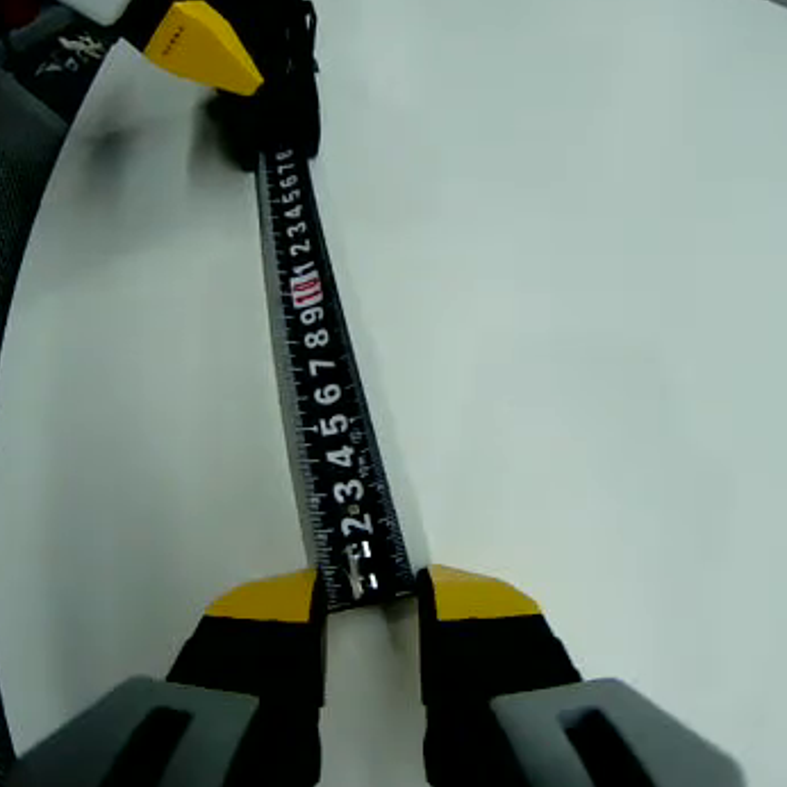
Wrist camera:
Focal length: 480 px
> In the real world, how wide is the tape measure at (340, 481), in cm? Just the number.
2.3
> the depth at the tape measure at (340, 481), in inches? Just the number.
5.0
